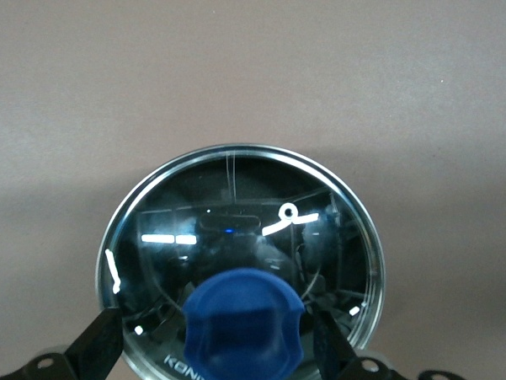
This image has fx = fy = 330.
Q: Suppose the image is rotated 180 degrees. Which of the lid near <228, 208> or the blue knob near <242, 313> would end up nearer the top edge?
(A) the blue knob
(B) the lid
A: (A)
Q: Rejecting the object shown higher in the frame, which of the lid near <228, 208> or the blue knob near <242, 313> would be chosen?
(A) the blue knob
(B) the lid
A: (A)
